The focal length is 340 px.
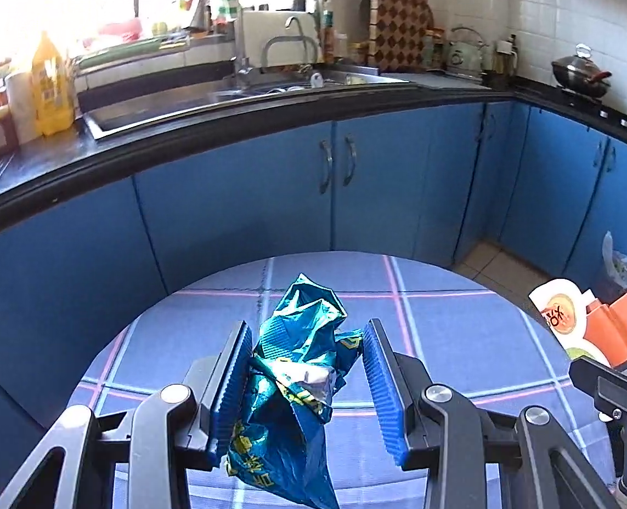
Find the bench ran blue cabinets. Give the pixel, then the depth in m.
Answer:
(242,223), 0.567 m

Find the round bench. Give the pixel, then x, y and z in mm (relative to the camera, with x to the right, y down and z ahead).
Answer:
(445, 337), at (151, 95, 359)

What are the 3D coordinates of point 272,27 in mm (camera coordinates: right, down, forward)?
(-119, -682, 848)

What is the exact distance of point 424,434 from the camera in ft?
0.220

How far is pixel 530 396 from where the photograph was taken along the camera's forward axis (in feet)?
0.923

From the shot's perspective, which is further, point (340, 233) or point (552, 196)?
point (552, 196)

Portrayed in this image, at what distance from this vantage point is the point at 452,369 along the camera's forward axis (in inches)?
12.69

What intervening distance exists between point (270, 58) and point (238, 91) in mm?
168

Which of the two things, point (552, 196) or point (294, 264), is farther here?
point (552, 196)

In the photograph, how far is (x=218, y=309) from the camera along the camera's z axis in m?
0.395

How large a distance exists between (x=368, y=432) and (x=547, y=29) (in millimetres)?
2075

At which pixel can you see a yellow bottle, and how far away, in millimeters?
(50, 88), 484 millimeters

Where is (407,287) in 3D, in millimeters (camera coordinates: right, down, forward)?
(123, 43, 428)

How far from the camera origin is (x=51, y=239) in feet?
1.160

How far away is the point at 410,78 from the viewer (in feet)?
3.285

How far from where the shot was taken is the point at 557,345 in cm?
33.1

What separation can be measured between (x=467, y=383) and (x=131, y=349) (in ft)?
1.210

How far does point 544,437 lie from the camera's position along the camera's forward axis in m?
0.055

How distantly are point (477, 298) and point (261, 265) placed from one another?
11.61 inches

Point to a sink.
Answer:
(176,104)

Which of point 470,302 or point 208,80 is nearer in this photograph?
point 470,302

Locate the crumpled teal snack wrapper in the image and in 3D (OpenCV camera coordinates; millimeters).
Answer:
(294, 392), at (-5, 40, 93)
